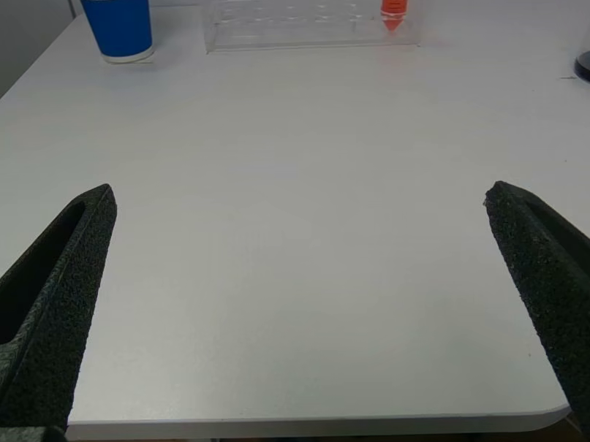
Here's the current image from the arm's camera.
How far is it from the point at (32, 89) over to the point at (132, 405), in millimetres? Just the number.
391
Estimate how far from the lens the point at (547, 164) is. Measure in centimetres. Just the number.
36.0
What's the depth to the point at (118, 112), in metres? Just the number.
0.434
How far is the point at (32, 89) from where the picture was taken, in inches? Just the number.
18.7
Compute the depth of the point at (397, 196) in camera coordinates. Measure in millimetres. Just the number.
336
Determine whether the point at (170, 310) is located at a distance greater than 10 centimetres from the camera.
yes
